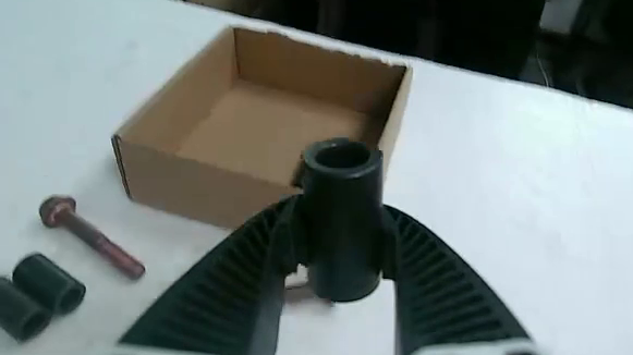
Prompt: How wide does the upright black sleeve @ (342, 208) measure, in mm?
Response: Somewhere near 22 millimeters.

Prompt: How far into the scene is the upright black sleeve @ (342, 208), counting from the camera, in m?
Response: It's 0.121 meters away.

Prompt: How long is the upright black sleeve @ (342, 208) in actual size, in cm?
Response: Approximately 4.5 centimeters.

